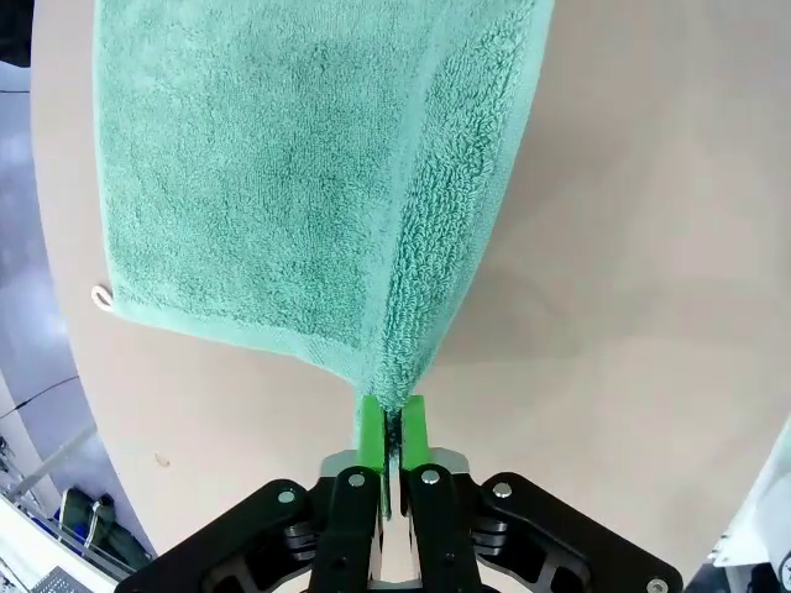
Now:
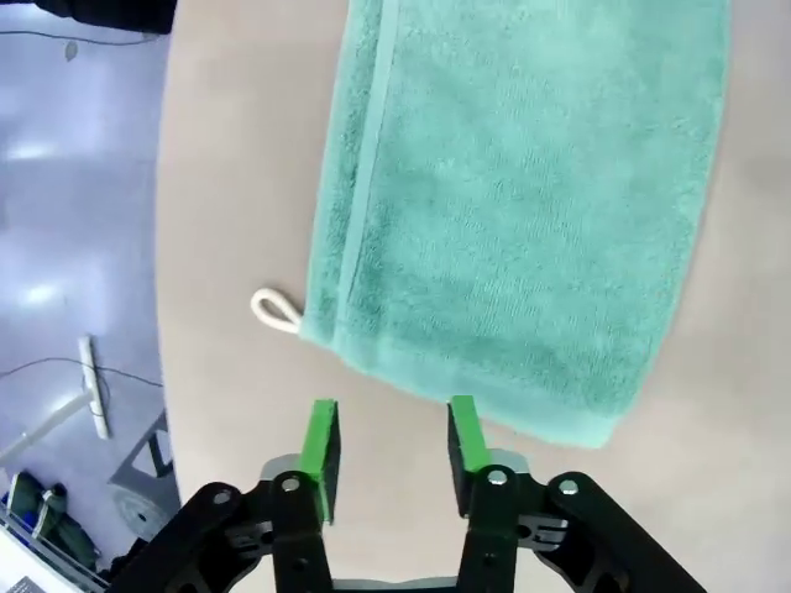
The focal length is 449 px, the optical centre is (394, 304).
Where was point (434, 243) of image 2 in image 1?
[154, 238]
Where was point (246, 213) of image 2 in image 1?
[76, 238]
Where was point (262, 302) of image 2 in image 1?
[97, 295]
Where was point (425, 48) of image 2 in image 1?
[124, 111]
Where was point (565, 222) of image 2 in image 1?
[215, 205]
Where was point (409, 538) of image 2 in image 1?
[226, 468]
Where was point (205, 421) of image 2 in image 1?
[96, 384]
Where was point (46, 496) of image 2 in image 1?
[95, 507]
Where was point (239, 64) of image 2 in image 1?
[55, 146]
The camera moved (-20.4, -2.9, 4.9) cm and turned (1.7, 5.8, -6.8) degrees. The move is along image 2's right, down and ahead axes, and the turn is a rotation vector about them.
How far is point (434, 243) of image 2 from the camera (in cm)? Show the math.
Match in image 1: (154, 238)
Lens distortion: too large to triangulate
Depth ≈ 21.0 cm
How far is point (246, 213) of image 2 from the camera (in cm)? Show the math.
Match in image 1: (76, 238)
Lens distortion: too large to triangulate
Depth ≈ 22.8 cm
